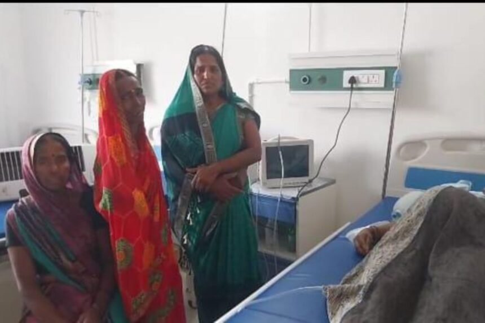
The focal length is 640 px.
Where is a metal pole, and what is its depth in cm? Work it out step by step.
Pixel: (394, 109)
Edges: (382, 197), (406, 2)
Size in pixels = √((406 - 382)² + (197 - 2)²) = 196 px
Real size ≈ 111.4 cm
Depth = focal length · real size / size in pixels = 640 · 111.4 / 196 = 363.8 cm
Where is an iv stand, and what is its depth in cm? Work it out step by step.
Pixel: (82, 64)
Edges: (81, 9), (82, 143)
Size in pixels = √((82 - 81)² + (143 - 9)²) = 134 px
Real size ≈ 103.4 cm
Depth = focal length · real size / size in pixels = 640 · 103.4 / 134 = 493.9 cm
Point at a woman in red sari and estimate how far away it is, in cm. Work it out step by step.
Pixel: (135, 204)
Edges: (112, 71), (155, 322)
Size in pixels = √((155 - 112)² + (322 - 71)²) = 255 px
Real size ≈ 114.3 cm
Depth = focal length · real size / size in pixels = 640 · 114.3 / 255 = 286.9 cm
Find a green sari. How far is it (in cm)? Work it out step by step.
Pixel: (202, 213)
Edges: (188, 66), (224, 312)
Size in pixels = √((224 - 188)² + (312 - 66)²) = 249 px
Real size ≈ 124.3 cm
Depth = focal length · real size / size in pixels = 640 · 124.3 / 249 = 319.5 cm
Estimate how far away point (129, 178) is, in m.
2.847
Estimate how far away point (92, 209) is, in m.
2.947
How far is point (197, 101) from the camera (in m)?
3.173
